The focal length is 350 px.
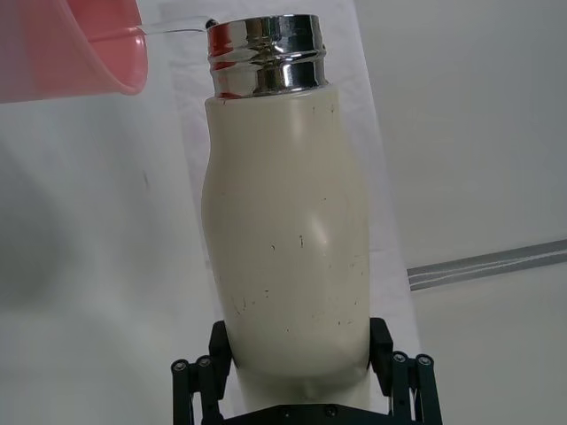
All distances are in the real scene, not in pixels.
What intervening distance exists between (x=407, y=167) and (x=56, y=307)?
2.381 ft

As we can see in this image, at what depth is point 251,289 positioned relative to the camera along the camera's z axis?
0.130m

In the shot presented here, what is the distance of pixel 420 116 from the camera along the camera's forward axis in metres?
0.743

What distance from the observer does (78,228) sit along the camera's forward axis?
0.218 metres

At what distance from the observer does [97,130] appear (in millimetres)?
266

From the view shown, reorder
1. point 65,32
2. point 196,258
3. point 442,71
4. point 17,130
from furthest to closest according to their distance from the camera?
point 442,71 → point 196,258 → point 17,130 → point 65,32

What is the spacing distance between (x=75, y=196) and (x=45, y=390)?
0.373 feet

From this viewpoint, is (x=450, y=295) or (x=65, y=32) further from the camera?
(x=450, y=295)

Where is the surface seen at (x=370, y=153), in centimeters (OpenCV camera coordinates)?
(14.0, -10.7, 57.7)

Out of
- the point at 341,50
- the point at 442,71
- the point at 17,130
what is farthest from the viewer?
the point at 442,71

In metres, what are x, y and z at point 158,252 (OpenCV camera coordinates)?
(-0.125, 0.034, 0.340)

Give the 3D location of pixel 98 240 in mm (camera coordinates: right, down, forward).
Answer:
(-129, 15, 238)

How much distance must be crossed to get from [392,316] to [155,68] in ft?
1.682

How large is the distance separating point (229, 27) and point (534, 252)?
95.0 cm

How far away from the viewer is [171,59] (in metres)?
0.571

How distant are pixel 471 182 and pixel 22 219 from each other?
0.831 meters

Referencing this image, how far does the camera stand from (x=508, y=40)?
2.376ft

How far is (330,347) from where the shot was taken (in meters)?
0.140

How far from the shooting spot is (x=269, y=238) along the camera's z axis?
0.121 metres

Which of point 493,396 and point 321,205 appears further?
point 493,396

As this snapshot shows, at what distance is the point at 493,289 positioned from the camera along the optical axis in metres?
0.828

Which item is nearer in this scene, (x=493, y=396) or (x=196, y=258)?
(x=196, y=258)

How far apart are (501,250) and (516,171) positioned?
18.6 cm
